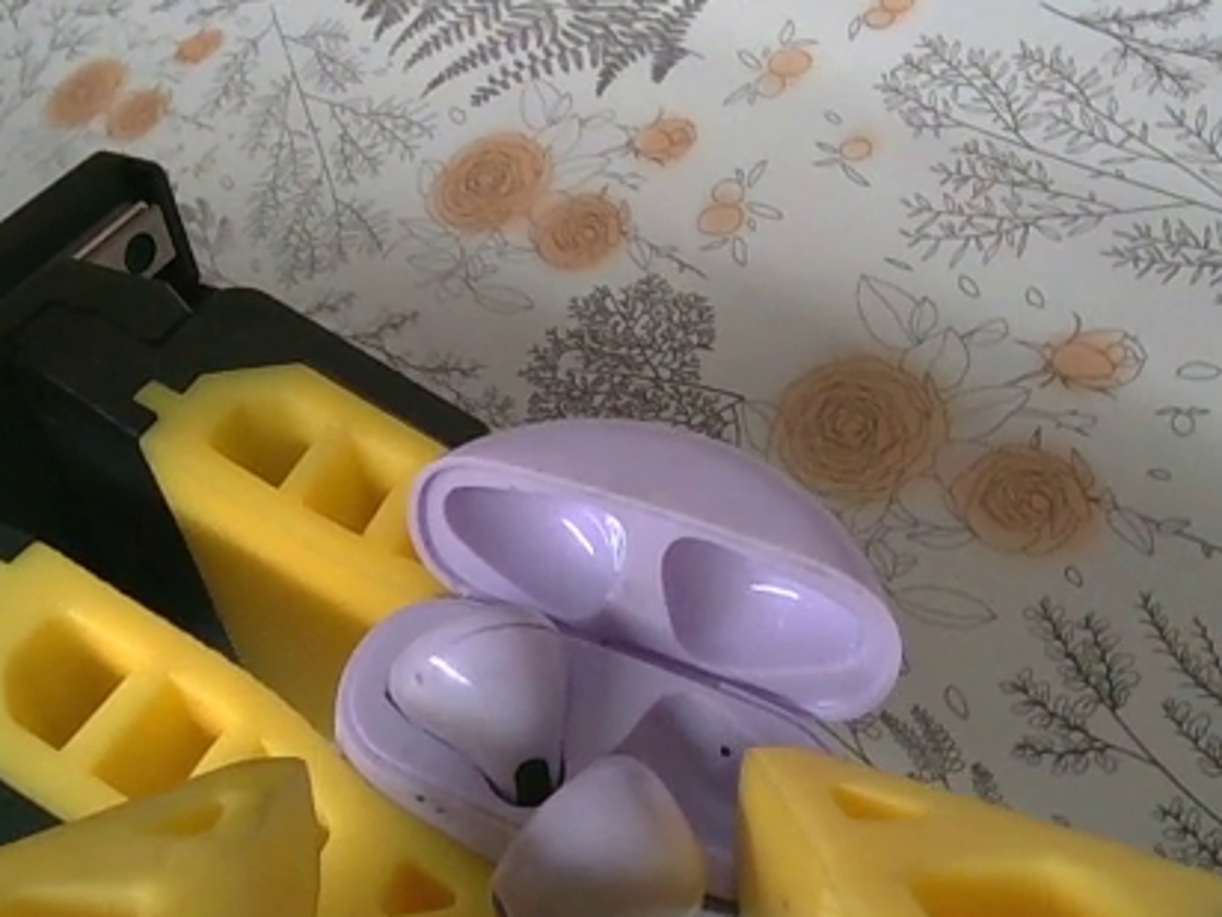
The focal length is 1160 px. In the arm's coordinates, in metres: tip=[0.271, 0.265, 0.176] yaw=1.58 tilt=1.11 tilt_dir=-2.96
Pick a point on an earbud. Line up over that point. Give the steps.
Earbud: pixel (603, 873)
Where the gripper would land: (537, 814)
Gap right in the picture ≈ 0.005 m
Gap up in the picture ≈ -0.005 m
Picture right, in the arm's axes = (cos(yaw), sin(yaw)) = (cos(1.58), sin(1.58)) = (-0.009, 1.000)
Picture up, in the arm's axes = (-sin(yaw), cos(yaw)) = (-1.000, -0.009)
Move = gap right × picture right + gap up × picture up = 0.005 × (-0.009, 1.000) + (-0.005) × (-1.000, -0.009) = (0.005, 0.005) m
New position = tip + move = (0.271, 0.265) + (0.005, 0.005) = (0.276, 0.270) m
Distance to move = √(0.005² + 0.005²) = 0.007 m
Lined up before moving (within 0.02 m)? 0.007 < 0.02, so yes
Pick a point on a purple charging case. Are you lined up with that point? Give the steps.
Purple charging case: pixel (722, 612)
Where the gripper would land: (537, 814)
Gap right in the picture ≈ 0.016 m
Gap up in the picture ≈ 0.017 m
Picture right, in the arm's axes = (cos(yaw), sin(yaw)) = (cos(1.58), sin(1.58)) = (-0.009, 1.000)
Picture up, in the arm's axes = (-sin(yaw), cos(yaw)) = (-1.000, -0.009)
Move = gap right × picture right + gap up × picture up = 0.016 × (-0.009, 1.000) + 0.017 × (-1.000, -0.009) = (-0.017, 0.016) m
New position = tip + move = (0.271, 0.265) + (-0.017, 0.016) = (0.254, 0.281) m
Distance to move = √((-0.017)² + 0.016²) = 0.023 m
Lined up (within 0.02 m)? 0.023 ≥ 0.02, so no
